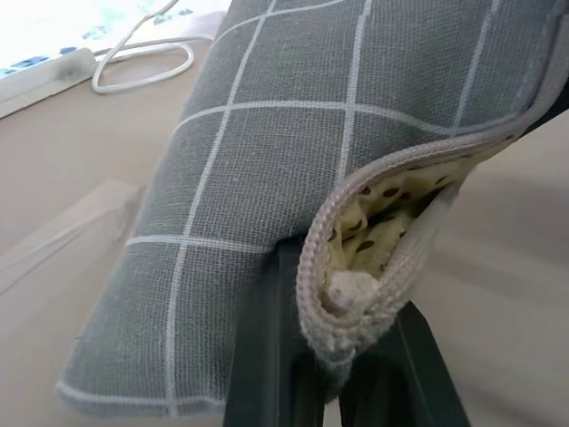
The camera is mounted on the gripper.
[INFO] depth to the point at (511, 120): 8.7 cm.
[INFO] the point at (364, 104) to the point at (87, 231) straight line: 18.0 cm.
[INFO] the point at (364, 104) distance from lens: 8.8 cm.
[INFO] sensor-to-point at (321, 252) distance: 6.7 cm.
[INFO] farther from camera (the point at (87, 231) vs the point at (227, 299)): The point at (87, 231).
